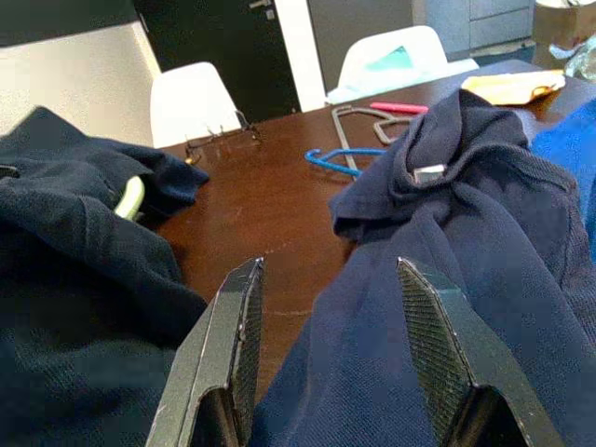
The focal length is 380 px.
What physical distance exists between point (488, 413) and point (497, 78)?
65.7 cm

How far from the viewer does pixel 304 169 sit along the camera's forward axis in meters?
0.51

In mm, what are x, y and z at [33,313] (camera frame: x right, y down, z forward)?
(-98, 34, 144)

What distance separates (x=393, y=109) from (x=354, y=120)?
0.212 feet

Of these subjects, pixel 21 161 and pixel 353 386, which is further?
pixel 21 161

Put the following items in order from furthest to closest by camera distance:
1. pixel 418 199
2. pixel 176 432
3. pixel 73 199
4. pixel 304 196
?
pixel 304 196 > pixel 418 199 > pixel 73 199 > pixel 176 432

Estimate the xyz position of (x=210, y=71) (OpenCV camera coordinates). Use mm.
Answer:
(-285, -504, 1281)

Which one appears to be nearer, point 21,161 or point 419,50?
point 21,161

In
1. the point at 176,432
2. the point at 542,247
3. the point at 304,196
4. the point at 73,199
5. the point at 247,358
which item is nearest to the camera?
the point at 176,432

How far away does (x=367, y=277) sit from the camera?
9.56 inches

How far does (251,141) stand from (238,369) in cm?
63.3

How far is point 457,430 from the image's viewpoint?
2.92 inches

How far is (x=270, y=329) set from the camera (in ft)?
0.91

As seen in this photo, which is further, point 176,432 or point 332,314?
point 332,314

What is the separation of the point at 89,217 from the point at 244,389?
0.12 metres

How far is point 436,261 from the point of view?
220mm

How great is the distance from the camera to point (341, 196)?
30.9 cm

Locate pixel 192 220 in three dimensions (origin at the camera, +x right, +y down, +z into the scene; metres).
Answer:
(-0.127, -0.002, 0.470)

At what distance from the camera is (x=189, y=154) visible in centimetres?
70.4

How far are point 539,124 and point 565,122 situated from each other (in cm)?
13.3

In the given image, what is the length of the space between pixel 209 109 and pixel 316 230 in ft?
3.53

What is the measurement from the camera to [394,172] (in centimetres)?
27.8

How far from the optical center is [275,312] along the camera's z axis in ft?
0.96
